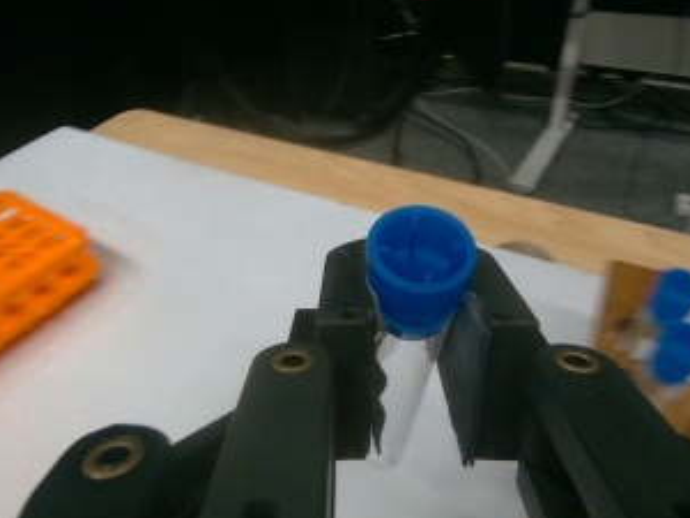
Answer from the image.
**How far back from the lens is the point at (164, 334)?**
Around 345 millimeters.

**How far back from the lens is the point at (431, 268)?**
Around 90 millimeters.

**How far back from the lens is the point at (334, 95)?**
Around 1579 millimeters.

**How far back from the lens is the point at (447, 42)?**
Around 2004 millimeters.

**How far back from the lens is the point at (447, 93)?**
Around 1970 millimeters.

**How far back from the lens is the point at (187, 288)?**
Around 376 millimeters.

